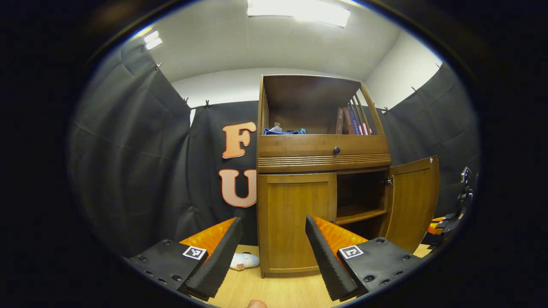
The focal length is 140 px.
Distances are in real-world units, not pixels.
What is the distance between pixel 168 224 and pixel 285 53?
3.161 metres

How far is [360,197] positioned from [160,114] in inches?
55.09

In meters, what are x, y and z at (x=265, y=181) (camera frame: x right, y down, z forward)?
(-0.028, 0.099, 0.458)

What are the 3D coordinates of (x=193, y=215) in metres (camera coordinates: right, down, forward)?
(-0.602, 0.513, 0.808)

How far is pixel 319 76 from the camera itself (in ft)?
2.111

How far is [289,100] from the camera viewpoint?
0.855m

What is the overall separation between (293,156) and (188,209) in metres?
0.894

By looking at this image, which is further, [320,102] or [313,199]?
[320,102]

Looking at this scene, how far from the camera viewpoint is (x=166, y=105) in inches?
27.07

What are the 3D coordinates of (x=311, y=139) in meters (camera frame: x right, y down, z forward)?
(0.140, -0.069, 0.487)

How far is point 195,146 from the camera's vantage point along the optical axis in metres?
1.013

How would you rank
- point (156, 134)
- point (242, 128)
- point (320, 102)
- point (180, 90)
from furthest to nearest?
1. point (180, 90)
2. point (242, 128)
3. point (320, 102)
4. point (156, 134)

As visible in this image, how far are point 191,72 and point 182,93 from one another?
25.18 inches

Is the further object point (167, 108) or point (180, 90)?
point (180, 90)

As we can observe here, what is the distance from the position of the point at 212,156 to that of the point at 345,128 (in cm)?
96.8

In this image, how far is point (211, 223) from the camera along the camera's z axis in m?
0.895

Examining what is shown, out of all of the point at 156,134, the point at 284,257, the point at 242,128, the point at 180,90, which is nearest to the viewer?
the point at 284,257

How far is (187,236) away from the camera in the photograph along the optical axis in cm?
67.2

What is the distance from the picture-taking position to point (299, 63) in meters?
2.169

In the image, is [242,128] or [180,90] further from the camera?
[180,90]

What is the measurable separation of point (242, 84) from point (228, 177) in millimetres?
2143

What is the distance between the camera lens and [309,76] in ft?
2.139

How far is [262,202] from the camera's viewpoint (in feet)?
1.460
